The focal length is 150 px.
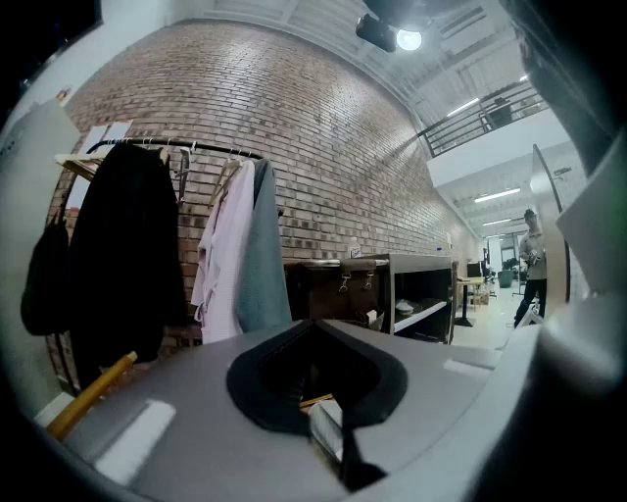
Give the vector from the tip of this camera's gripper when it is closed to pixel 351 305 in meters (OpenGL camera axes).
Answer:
(0.116, -0.135, -0.357)

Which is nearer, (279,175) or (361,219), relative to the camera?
(279,175)

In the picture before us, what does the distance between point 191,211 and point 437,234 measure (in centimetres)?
307.7

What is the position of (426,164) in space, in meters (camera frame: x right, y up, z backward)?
(2.366, 1.784, -2.411)

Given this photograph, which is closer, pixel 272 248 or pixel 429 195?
pixel 272 248

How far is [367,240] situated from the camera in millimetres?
1145

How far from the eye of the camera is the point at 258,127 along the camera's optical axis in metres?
0.807

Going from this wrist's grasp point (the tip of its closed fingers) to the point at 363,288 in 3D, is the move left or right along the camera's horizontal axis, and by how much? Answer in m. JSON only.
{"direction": "right", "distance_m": 0.164}

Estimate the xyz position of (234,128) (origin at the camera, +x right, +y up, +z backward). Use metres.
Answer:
(-0.512, 0.776, -0.730)

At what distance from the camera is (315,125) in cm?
105.2

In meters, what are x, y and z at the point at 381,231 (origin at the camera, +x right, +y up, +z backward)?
(0.605, 0.153, -1.251)

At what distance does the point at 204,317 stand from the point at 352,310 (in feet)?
1.702

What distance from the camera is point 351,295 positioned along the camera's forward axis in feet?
1.530

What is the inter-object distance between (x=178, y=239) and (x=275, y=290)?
0.626m

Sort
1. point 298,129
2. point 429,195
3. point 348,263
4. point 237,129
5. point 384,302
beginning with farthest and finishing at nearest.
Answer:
point 429,195 → point 298,129 → point 237,129 → point 384,302 → point 348,263

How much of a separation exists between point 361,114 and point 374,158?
0.754 meters

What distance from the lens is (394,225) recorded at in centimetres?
137.7

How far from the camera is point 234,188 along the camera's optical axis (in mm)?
340

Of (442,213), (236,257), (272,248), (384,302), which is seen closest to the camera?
(236,257)

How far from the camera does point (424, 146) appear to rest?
2.620 m

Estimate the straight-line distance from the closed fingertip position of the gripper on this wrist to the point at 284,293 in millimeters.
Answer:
259

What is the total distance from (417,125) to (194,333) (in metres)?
5.205

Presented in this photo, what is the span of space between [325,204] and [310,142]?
523mm

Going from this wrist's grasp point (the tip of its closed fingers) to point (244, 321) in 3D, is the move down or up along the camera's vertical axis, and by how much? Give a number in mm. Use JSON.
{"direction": "down", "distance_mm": 94}

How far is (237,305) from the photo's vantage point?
270 mm

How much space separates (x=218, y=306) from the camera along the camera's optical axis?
10.14 inches
